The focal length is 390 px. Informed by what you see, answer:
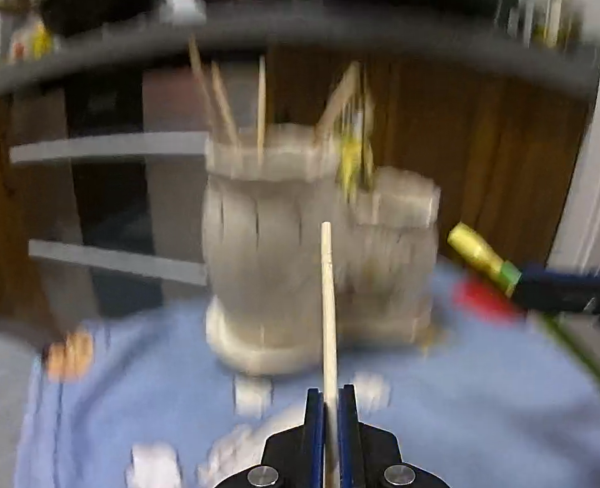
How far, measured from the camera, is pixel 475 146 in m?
0.464

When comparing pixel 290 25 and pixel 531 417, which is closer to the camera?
pixel 531 417

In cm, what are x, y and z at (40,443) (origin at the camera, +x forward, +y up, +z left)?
(18.4, -11.9, 17.4)

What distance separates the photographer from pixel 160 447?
203mm

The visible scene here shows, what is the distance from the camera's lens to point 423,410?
238mm

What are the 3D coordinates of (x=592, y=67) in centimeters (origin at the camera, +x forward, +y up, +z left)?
(34.4, 24.3, -35.3)

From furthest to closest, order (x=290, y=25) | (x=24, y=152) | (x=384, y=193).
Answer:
1. (x=24, y=152)
2. (x=290, y=25)
3. (x=384, y=193)

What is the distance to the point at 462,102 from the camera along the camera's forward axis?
0.447m

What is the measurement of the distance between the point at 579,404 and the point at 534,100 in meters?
0.379

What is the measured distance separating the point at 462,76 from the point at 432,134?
9.0 centimetres

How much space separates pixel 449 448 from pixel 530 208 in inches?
15.56

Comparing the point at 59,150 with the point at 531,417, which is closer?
the point at 531,417

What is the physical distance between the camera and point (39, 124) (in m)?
0.624

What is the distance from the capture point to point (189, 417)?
0.227 metres

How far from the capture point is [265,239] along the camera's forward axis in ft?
0.709

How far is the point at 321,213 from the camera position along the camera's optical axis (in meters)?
0.225

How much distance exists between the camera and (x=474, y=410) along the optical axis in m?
0.235

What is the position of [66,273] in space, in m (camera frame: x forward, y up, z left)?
(0.768, -0.045, 0.537)

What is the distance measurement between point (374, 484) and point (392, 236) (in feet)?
0.645

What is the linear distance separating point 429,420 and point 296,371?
10.3 centimetres

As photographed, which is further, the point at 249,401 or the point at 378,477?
the point at 249,401

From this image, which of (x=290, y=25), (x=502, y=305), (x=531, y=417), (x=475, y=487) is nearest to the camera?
(x=475, y=487)

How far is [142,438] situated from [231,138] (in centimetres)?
20.4
